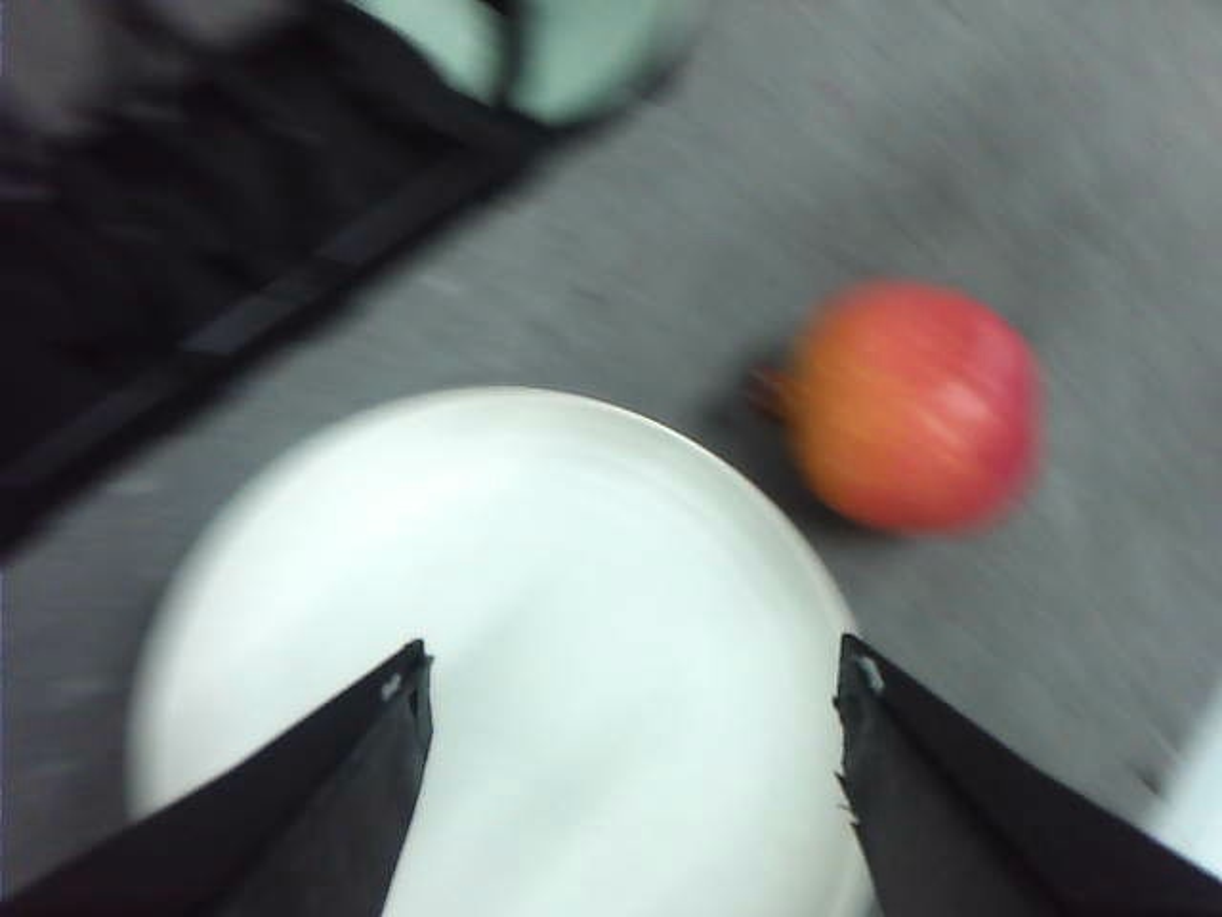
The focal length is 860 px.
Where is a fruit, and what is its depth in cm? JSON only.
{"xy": [909, 386], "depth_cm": 25.7}
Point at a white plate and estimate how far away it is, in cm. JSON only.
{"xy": [625, 616], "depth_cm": 28.7}
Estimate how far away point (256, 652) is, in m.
0.26
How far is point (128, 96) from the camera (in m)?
0.31
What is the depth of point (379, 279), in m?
0.33
